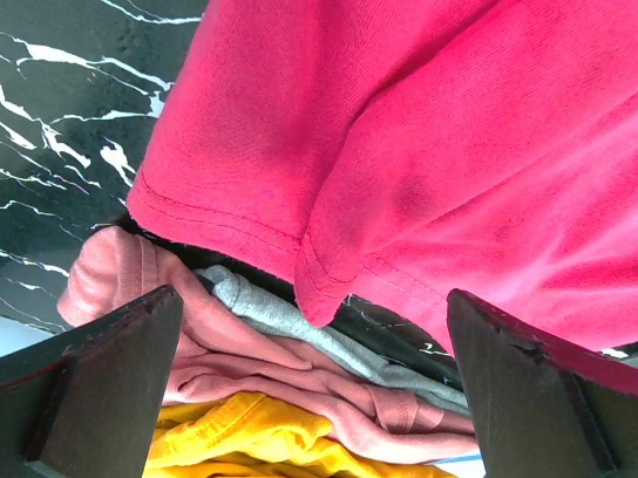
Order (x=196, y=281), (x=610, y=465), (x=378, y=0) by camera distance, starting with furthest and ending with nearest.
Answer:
(x=196, y=281)
(x=378, y=0)
(x=610, y=465)

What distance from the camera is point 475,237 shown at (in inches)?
5.73

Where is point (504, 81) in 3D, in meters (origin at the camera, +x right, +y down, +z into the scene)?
(0.037, -0.031, 0.089)

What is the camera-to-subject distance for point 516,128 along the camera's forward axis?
0.094 metres

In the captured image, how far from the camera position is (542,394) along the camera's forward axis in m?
0.087

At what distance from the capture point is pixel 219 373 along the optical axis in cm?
20.0

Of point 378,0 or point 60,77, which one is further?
point 60,77

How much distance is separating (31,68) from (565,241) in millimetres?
165

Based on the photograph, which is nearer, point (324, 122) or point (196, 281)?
point (324, 122)

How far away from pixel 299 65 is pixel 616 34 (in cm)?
6.2

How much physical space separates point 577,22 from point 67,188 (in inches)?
6.83

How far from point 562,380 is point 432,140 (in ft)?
0.183

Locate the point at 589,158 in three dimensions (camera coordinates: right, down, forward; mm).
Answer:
(66, -20, 110)

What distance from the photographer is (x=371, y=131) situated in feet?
0.352

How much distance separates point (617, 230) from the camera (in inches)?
4.97

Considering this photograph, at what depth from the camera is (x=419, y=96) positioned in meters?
0.098

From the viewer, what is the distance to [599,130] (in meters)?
0.100

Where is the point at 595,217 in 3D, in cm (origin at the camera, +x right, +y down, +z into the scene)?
(7.6, -0.6, 12.5)

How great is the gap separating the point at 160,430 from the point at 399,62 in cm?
18.9

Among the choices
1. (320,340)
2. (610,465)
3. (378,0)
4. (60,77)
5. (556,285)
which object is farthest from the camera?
(320,340)

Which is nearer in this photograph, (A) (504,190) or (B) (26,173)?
(A) (504,190)

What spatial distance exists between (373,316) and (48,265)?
16.8 centimetres

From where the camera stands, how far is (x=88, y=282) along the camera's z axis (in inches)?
7.92
